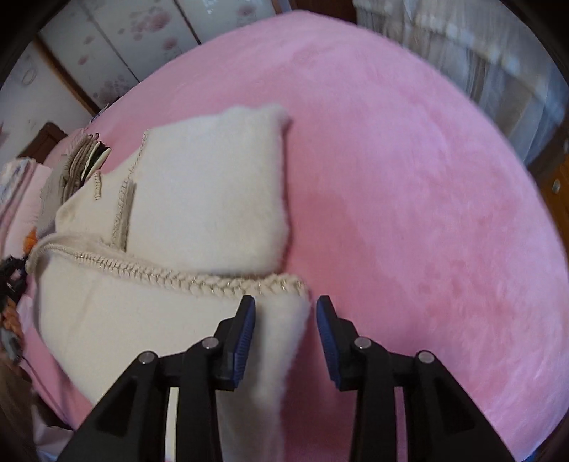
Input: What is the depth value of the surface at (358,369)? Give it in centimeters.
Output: 6.6
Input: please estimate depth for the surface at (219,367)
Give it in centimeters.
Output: 6.5
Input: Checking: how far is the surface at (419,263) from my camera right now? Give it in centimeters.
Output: 13.0
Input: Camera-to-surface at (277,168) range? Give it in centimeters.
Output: 18.2
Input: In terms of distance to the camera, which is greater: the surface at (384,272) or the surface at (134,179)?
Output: surface at (134,179)
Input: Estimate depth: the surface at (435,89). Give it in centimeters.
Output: 18.8
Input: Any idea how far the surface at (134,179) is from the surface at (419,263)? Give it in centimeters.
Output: 37.6
